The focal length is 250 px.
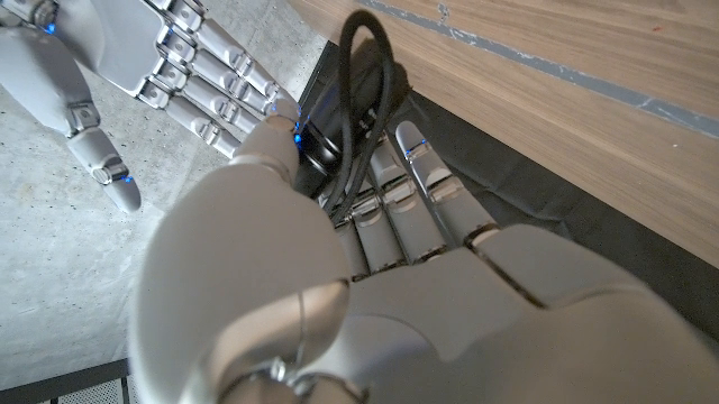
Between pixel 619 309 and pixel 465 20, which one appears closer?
pixel 619 309

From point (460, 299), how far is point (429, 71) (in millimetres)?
436

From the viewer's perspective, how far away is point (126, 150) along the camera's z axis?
2.350ft

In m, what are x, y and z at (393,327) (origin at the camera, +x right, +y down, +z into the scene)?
(0.009, 0.025, 0.057)

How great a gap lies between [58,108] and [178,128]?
69.7 centimetres

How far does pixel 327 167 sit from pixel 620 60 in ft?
0.698

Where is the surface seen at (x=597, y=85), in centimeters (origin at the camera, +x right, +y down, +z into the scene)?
(19.5, -9.1, 20.1)

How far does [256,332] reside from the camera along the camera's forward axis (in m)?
0.047

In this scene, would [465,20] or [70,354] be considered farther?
[70,354]

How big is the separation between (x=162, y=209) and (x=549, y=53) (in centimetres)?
107.3

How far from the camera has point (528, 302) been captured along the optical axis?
2.26 inches

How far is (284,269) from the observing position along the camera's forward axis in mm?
51

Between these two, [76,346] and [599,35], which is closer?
[599,35]

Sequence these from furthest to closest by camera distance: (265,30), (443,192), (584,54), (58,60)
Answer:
(265,30), (584,54), (58,60), (443,192)

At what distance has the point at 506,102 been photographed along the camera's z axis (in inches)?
12.82

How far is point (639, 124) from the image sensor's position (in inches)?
8.02

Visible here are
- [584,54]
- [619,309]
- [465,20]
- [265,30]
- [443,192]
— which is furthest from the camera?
[265,30]

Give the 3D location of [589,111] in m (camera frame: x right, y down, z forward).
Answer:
(0.218, -0.083, 0.232)

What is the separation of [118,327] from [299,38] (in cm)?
128.8

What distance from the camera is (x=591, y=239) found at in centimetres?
37.9

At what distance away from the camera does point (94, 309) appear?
37.11 inches

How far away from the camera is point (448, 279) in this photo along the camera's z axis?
6.5 cm

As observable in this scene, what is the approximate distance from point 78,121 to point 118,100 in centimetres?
65.4
